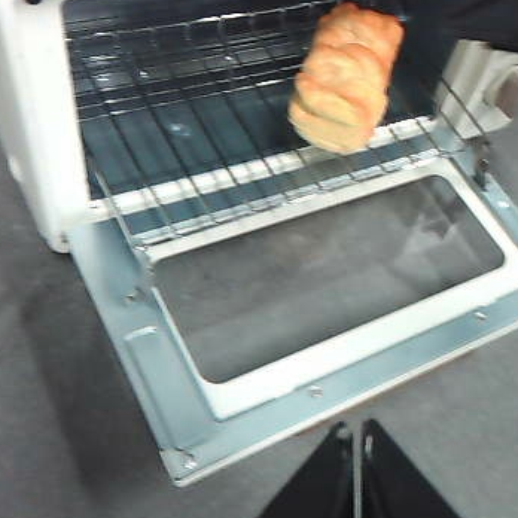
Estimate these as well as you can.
Please check if the bread at (338, 103)'s width goes beyond 3 centimeters. Write 1 for yes and 0 for no. 1
how long the bread at (338, 103) is? 8.9 centimeters.
What's the camera's distance to the oven? 45.5 centimeters.
